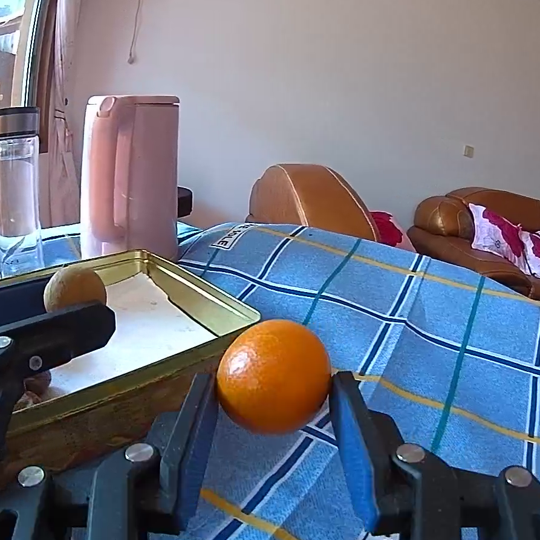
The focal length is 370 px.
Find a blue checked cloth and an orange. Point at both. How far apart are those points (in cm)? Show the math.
Blue checked cloth: at (493, 378), depth ~ 27.6 cm
Orange: at (274, 372), depth ~ 10.7 cm
Offset across the image ~ 20.2 cm
Depth offset = 27.6 - 10.7 = 16.9 cm
Distance = sqrt(offset across the image**2 + depth offset**2) = sqrt(20.2**2 + 16.9**2) = 26.3 cm
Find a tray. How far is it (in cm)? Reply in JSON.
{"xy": [63, 433], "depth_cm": 16.6}
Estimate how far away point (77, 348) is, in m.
0.117
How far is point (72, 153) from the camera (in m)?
2.055
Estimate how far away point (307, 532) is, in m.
0.158
